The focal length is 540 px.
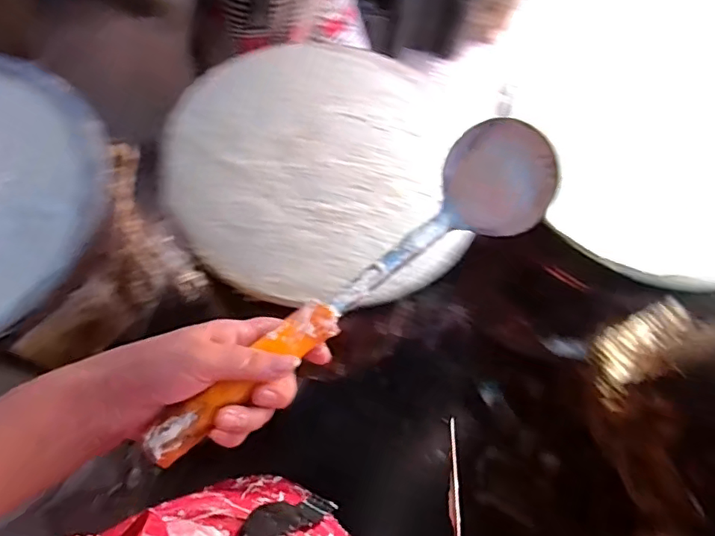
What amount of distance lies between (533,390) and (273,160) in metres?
1.01

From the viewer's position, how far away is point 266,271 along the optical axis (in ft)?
1.93

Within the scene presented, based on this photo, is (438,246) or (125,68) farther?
(125,68)

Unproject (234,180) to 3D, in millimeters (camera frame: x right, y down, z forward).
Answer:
(-143, -102, 625)

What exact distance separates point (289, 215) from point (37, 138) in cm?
49.5

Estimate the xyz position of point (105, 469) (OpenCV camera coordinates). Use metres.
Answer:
(-0.605, 0.484, 1.287)

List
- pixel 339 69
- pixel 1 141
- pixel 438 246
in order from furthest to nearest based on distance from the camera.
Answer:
pixel 1 141 > pixel 339 69 > pixel 438 246

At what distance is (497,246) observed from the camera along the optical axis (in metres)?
0.90

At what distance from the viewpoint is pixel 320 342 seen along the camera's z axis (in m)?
0.37

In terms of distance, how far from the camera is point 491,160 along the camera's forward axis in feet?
1.47

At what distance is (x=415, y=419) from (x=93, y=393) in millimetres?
1208

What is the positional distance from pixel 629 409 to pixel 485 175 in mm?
631

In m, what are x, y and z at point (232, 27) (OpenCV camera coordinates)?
(-0.245, -0.471, 1.049)

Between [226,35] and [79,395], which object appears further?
[226,35]

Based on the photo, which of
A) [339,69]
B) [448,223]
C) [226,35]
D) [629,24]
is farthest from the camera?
[629,24]

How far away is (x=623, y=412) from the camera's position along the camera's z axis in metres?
0.89

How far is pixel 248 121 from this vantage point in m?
0.64

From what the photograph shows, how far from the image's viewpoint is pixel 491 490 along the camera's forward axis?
1.47m

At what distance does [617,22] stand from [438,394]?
1.27 m

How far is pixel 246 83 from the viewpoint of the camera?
0.65m

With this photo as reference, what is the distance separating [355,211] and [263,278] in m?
0.13

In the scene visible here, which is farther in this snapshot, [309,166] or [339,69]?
[339,69]

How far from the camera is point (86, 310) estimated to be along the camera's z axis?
2.843ft
